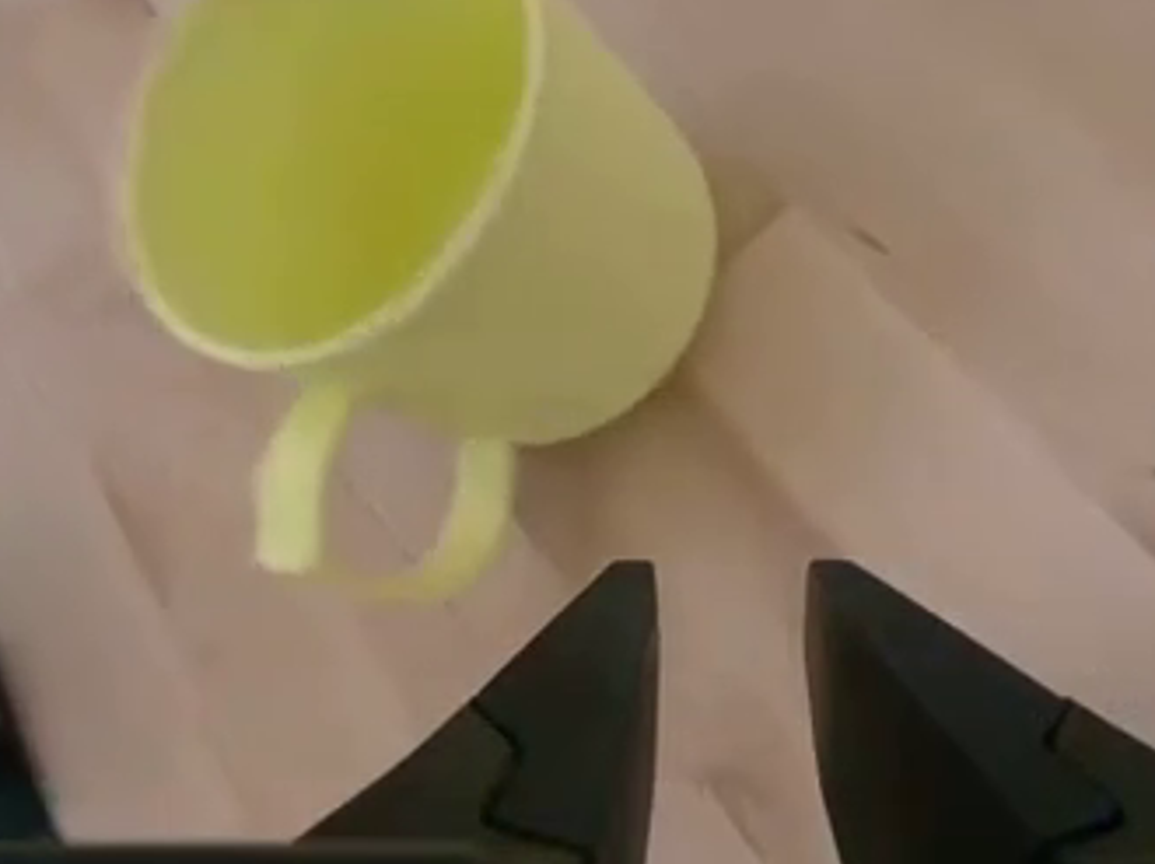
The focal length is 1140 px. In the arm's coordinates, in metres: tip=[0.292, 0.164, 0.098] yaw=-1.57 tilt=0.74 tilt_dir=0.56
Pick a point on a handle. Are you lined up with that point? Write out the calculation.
Handle: pixel (309, 438)
Where the gripper would land, going straight down: (958, 648)
Error right in the picture ≈ -0.085 m
Error up in the picture ≈ 0.030 m
Picture right, in the arm's axes = (cos(yaw), sin(yaw)) = (cos(-1.57), sin(-1.57)) = (0.001, -1.000)
Picture up, in the arm's axes = (-sin(yaw), cos(yaw)) = (1.000, 0.001)
Move = error right · picture right + error up · picture up = -0.085 · (0.001, -1.000) + 0.030 · (1.000, 0.001) = (0.030, 0.085) m
New position = tip + move = (0.292, 0.164) + (0.030, 0.085) = (0.322, 0.249) m
Distance to move = √(0.030² + 0.085²) = 0.090 m
Lined up (within 0.02 m)? 0.090 ≥ 0.02, so no
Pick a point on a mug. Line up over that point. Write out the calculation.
Mug: pixel (348, 68)
Where the gripper would land, going straight down: (958, 648)
Error right in the picture ≈ -0.092 m
Error up in the picture ≈ 0.103 m
Picture right, in the arm's axes = (cos(yaw), sin(yaw)) = (cos(-1.57), sin(-1.57)) = (0.001, -1.000)
Picture up, in the arm's axes = (-sin(yaw), cos(yaw)) = (1.000, 0.001)
Move = error right · picture right + error up · picture up = -0.092 · (0.001, -1.000) + 0.103 · (1.000, 0.001) = (0.103, 0.092) m
New position = tip + move = (0.292, 0.164) + (0.103, 0.092) = (0.395, 0.256) m
Distance to move = √(0.103² + 0.092²) = 0.138 m
Lined up to begin with (within 0.02 m)? 0.138 ≥ 0.02, so no
